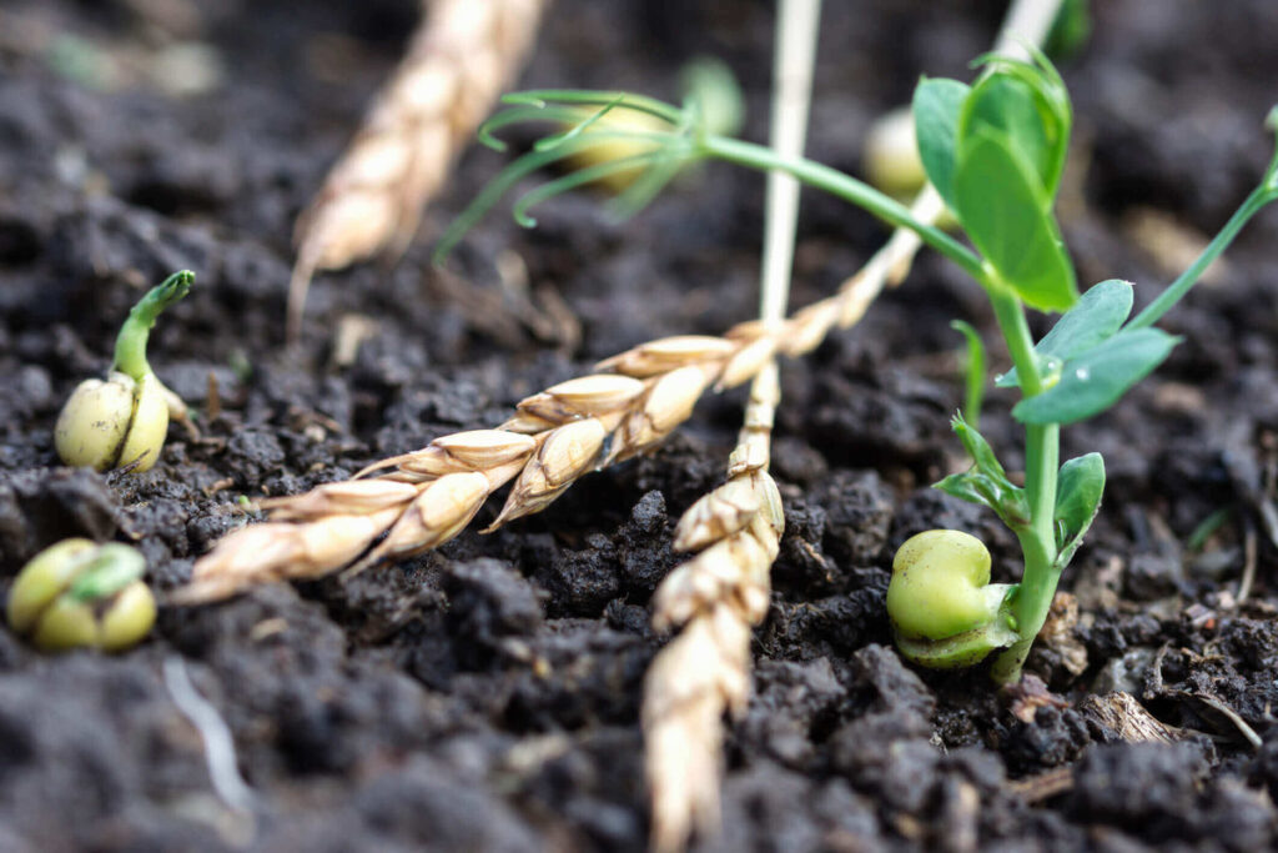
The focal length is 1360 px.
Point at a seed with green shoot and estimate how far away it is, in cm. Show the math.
Pixel: (122, 395)
Edge pixels: (92, 467), (176, 272)
Apparent span = √((176 - 92)² + (467 - 272)²) = 212 px
True span ≈ 1.5 cm
Distance = focal length × true span / apparent span = 1360 × 1.5 / 212 = 9.6 cm
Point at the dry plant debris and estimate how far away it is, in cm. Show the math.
Pixel: (519, 450)
Edge pixels: (171, 598), (912, 251)
Apparent span = √((912 - 171)² + (598 - 251)²) = 818 px
True span ≈ 5.5 cm
Distance = focal length × true span / apparent span = 1360 × 5.5 / 818 = 9.1 cm
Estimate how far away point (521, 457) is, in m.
0.093
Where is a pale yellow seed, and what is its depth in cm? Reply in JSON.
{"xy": [341, 498], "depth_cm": 8.4}
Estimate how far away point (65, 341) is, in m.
0.113
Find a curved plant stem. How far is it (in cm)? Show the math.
Pixel: (1035, 493)
Edge pixels: (1009, 290), (1020, 675)
Apparent span = √((1020 - 1009)² + (675 - 290)²) = 385 px
True span ≈ 2.4 cm
Distance = focal length × true span / apparent span = 1360 × 2.4 / 385 = 8.5 cm
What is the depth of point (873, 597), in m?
0.095
